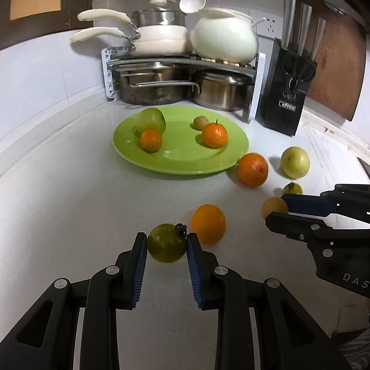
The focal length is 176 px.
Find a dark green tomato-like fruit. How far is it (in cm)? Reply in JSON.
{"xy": [167, 247], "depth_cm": 11.0}
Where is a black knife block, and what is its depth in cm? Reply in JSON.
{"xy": [286, 94], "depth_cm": 27.2}
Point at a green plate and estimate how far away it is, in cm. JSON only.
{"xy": [182, 162], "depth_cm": 22.9}
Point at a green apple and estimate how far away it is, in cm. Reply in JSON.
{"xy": [150, 121], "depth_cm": 24.9}
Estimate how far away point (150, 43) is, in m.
0.301
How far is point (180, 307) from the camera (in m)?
0.120
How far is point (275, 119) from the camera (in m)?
0.319
